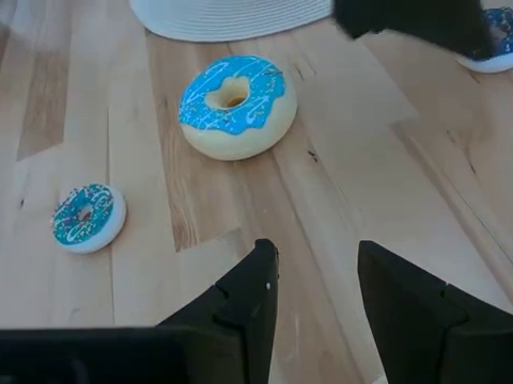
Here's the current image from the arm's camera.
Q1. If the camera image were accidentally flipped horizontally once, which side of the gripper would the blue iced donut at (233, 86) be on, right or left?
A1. Right.

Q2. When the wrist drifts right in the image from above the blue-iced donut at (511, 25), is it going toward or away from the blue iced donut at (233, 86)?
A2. Away from.

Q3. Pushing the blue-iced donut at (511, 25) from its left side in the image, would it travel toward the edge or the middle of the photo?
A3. The edge.

